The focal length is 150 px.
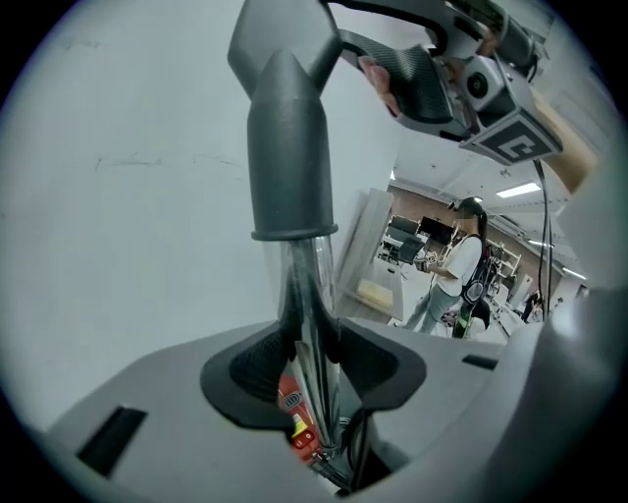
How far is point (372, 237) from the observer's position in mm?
794

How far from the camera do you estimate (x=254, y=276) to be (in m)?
0.36

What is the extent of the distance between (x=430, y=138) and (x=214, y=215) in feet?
12.13

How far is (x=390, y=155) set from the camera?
1.09 metres

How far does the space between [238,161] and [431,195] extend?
22.515ft

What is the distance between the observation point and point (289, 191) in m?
0.07

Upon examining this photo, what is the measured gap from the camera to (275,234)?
0.08 m

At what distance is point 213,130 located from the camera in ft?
0.52

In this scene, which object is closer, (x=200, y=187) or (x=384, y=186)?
(x=200, y=187)

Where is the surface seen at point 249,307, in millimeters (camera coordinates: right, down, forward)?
(-179, 161, 378)

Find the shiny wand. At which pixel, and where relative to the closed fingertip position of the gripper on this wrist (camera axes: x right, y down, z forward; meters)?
[311,296], offset (-0.009, -0.027, -0.026)

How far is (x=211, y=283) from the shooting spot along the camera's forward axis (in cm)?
25.6

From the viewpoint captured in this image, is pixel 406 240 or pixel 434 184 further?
pixel 434 184

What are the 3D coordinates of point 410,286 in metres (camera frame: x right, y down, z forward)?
(2.498, 0.934, 3.372)

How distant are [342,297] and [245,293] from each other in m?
0.67

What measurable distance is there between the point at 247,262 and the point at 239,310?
0.14 m

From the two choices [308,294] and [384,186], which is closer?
[308,294]

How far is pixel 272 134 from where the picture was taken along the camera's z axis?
6.5 cm
